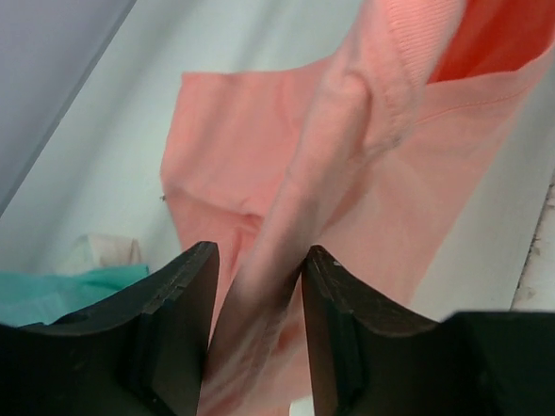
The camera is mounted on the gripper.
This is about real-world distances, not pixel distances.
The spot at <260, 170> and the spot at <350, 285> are 40.6 centimeters apart.
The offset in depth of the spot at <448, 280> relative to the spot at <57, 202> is -15.4 centimeters.
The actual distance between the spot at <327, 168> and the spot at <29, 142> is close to 65.6 centimeters.
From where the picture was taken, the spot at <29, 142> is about 60.5 centimeters away.
